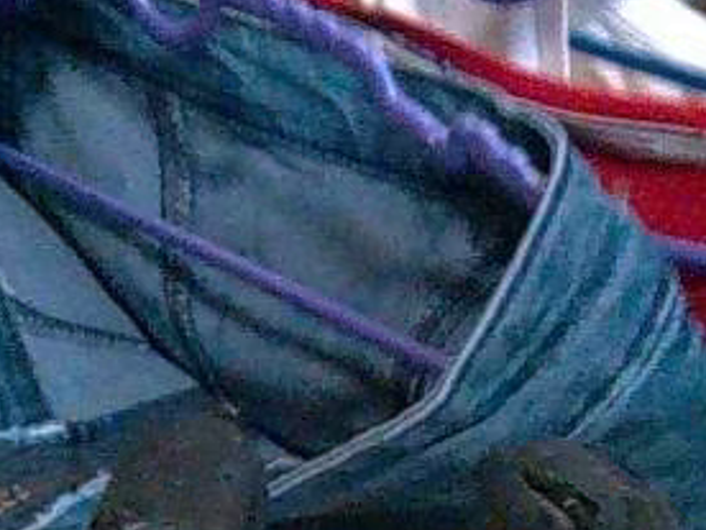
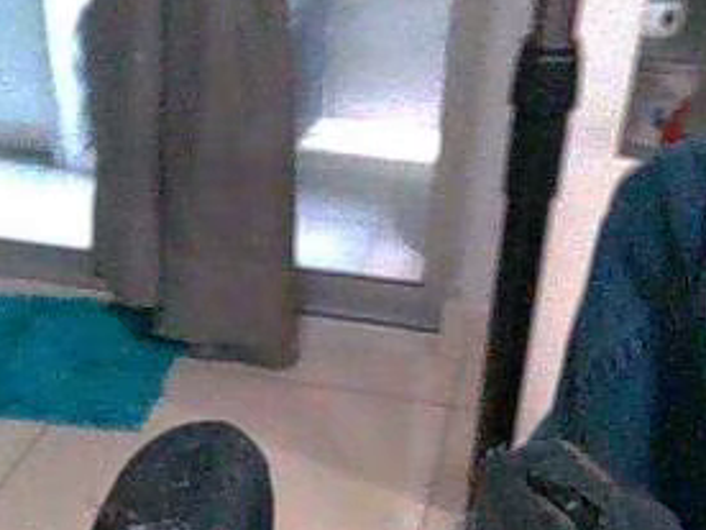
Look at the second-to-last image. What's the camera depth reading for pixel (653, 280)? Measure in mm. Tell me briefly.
Close to 209 mm.
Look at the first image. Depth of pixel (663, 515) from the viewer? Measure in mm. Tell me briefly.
80 mm from the camera.
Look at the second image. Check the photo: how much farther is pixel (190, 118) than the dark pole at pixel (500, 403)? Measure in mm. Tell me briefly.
Just about 714 mm.
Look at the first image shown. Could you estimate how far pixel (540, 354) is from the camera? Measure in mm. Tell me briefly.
I'd estimate 202 mm.
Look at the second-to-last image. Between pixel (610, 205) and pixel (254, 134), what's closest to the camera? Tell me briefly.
Pixel (610, 205) is nearer.
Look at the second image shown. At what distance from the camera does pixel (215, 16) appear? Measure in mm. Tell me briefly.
1222 mm, roughly.
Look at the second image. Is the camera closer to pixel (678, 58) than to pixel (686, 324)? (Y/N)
N
